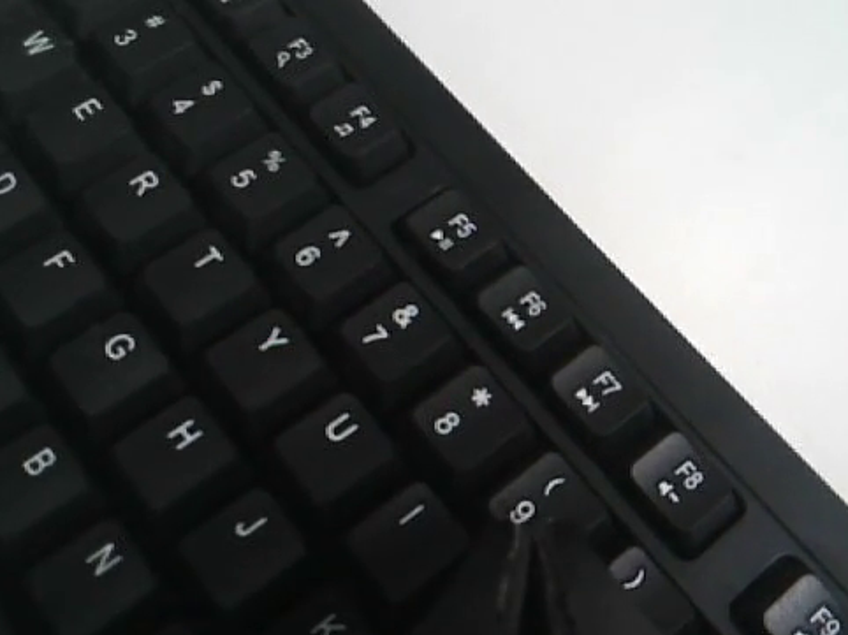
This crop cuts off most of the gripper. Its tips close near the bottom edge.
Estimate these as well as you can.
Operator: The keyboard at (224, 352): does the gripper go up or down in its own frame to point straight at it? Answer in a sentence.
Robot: In the gripper's frame, the vertical direction toward the keyboard at (224, 352) is up.
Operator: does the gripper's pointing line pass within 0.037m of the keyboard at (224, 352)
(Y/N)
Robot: N.
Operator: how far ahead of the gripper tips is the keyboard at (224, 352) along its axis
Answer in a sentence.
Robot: Along the tool axis, the keyboard at (224, 352) sits beyond the tool tip by 0.03m.
